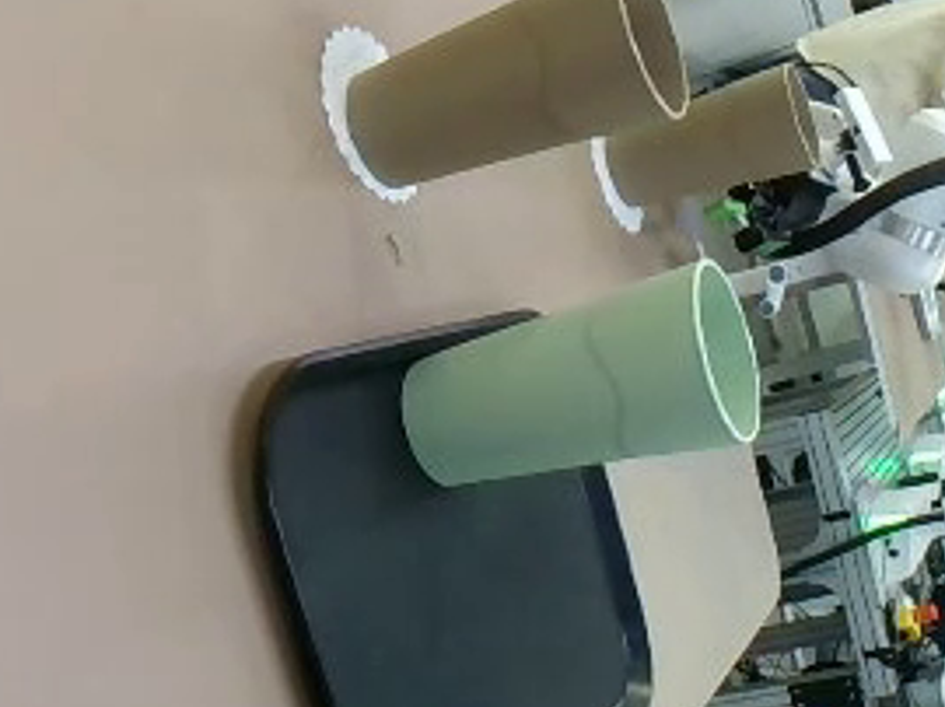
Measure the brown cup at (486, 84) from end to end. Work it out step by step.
Physical size ≈ 16.7 cm
Edges: (352, 125), (671, 29)
Size in the image = √((671 − 352)² + (125 − 29)²) = 333 px
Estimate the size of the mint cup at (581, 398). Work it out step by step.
Physical size ≈ 17.3 cm
Edges: (413, 454), (751, 342)
Size in the image = √((751 − 413)² + (454 − 342)²) = 356 px
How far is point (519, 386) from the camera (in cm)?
57.5
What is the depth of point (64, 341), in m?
0.401
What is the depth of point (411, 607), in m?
0.579
